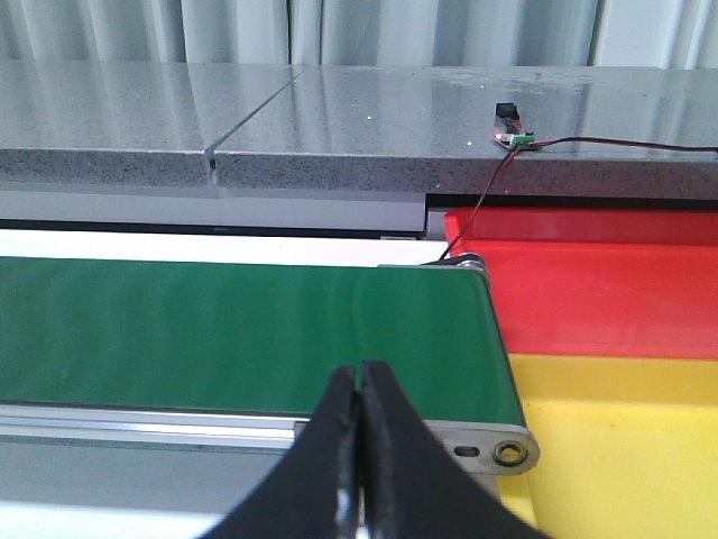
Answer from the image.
- I want to know how far pixel (589, 418) is from the camera. I need it in mm.
= 354
- depth of pixel (149, 51)
I need it in mm.
= 1266
- Find the real distance, not the image one, between pixel (149, 51) and the red tray at (606, 292). I need it in mm.
= 1148
- Could you figure out which of the red tray at (606, 292) and pixel (103, 508) is farther away?
= red tray at (606, 292)
- Is pixel (506, 453) out past 100 millimeters from the camera?
= Yes
